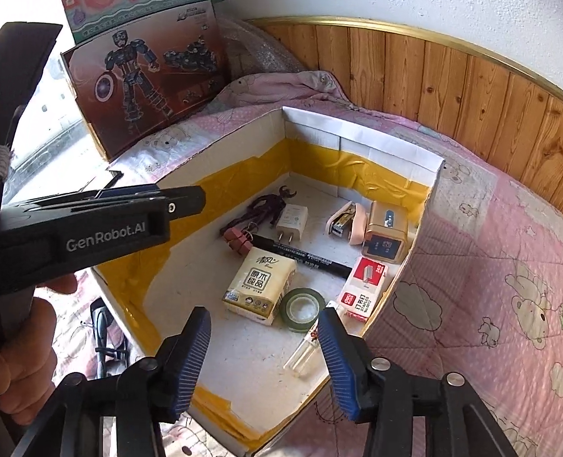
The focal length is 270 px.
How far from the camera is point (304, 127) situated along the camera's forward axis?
13.25 inches

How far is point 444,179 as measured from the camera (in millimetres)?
397

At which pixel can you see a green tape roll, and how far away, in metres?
(302,304), 0.270 metres

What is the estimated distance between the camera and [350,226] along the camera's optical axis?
0.326 metres

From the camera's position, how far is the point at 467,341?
0.714ft

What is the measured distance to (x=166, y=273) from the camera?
0.306 m

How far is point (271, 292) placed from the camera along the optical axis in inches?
10.22

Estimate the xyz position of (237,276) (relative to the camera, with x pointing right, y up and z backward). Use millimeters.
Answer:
(-46, -50, -275)

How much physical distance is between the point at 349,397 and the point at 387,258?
0.241m

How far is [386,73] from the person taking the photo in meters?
0.492

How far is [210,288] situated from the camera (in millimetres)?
296

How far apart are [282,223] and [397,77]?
445 millimetres

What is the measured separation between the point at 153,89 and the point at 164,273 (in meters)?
0.535

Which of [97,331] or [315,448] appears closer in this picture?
[315,448]

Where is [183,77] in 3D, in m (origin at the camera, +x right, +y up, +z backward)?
(-0.262, 0.427, -0.617)

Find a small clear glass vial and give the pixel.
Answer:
[304, 352]

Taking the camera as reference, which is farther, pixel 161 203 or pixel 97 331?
pixel 97 331

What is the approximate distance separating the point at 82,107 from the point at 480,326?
815 millimetres

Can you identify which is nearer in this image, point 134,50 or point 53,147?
point 134,50
